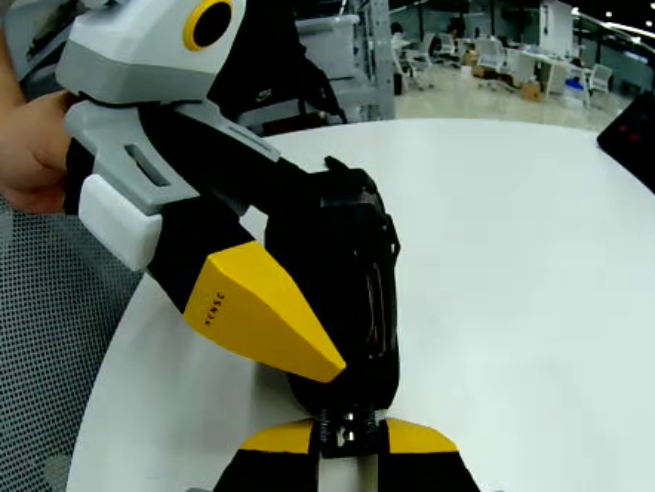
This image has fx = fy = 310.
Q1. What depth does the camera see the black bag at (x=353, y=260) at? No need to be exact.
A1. 11 cm

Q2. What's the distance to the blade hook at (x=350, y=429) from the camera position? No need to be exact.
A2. 11 cm

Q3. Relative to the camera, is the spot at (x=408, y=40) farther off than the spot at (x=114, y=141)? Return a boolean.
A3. True

